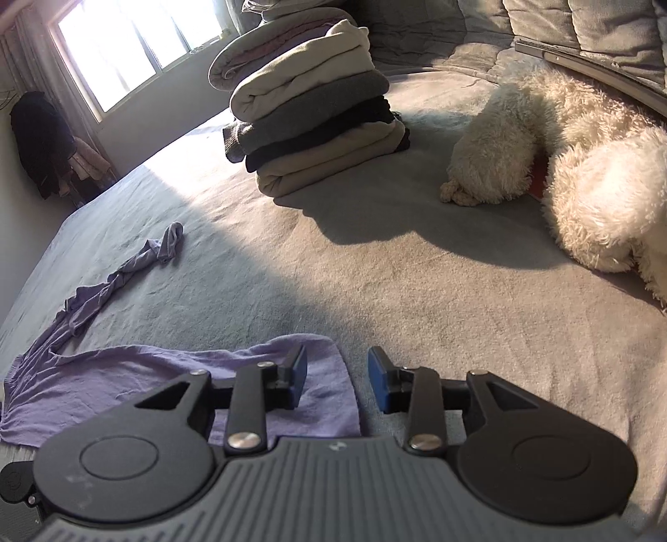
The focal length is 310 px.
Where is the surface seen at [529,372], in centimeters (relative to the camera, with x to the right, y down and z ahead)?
(9.9, 4.8, 13.0)

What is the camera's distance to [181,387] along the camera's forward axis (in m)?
0.076

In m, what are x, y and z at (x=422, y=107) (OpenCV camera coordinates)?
(0.126, -0.245, 0.388)

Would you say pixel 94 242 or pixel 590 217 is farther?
pixel 94 242

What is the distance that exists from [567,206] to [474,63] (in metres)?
0.389

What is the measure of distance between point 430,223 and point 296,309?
0.122m

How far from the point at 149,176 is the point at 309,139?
0.880 meters

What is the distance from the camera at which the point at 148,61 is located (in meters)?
1.747

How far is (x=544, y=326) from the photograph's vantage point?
0.141m

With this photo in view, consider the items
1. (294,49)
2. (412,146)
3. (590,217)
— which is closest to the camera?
(590,217)

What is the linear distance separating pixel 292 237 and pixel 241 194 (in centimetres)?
17.1

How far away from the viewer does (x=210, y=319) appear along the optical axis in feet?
0.845

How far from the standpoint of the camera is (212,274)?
0.307 meters

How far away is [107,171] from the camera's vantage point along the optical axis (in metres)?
2.001

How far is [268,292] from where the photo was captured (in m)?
0.251

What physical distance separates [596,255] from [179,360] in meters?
0.294

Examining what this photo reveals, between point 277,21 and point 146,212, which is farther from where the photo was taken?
point 277,21

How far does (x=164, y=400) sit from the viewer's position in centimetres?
7.1

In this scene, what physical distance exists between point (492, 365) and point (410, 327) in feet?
0.178

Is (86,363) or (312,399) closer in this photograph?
(312,399)

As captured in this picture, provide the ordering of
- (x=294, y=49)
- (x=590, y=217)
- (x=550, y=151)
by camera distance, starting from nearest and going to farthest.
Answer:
(x=590, y=217), (x=550, y=151), (x=294, y=49)

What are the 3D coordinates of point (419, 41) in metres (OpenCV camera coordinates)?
(0.200, -0.557, 0.559)

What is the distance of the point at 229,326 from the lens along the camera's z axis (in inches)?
9.54
